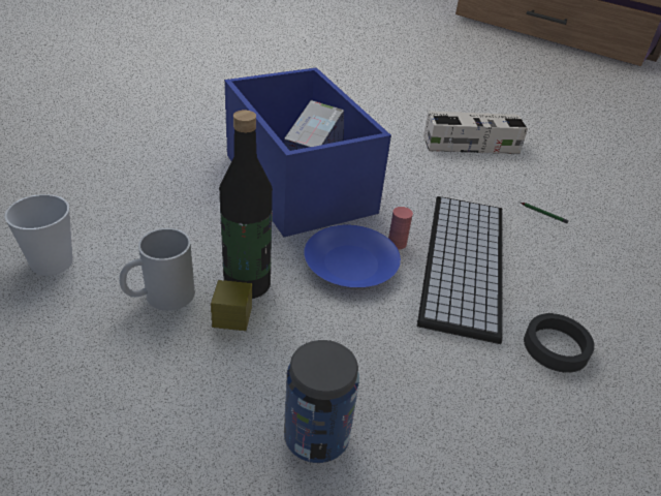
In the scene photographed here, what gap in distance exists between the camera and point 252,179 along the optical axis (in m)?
0.839

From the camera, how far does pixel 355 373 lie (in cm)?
68.6

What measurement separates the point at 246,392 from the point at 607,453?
484mm

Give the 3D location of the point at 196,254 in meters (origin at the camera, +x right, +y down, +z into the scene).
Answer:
(-0.228, 0.011, 1.037)

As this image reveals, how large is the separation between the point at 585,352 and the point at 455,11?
150.3 centimetres

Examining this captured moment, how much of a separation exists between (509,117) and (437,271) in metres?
0.544

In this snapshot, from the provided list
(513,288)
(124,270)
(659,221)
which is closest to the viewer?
(124,270)

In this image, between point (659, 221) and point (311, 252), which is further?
point (659, 221)

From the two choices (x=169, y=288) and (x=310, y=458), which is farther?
(x=169, y=288)

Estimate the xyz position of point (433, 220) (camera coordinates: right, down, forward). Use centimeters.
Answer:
(19.3, -5.2, 114.5)

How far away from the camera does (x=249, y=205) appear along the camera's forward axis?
2.783ft

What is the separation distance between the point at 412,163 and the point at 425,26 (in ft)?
2.902

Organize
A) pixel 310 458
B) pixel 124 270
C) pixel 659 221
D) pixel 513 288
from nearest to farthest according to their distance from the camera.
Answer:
pixel 310 458, pixel 124 270, pixel 513 288, pixel 659 221

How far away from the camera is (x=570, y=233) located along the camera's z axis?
1168 mm

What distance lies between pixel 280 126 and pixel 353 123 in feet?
0.687

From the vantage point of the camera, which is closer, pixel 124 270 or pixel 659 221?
pixel 124 270

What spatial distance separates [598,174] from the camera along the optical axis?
1.349 m

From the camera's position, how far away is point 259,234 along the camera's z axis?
0.889 metres

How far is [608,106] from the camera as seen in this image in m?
1.626

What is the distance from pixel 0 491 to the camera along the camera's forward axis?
695 mm

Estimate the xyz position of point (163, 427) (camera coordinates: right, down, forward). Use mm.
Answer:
(-213, 228, 775)

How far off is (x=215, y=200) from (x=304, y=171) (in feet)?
0.750

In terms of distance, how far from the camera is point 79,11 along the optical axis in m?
1.868
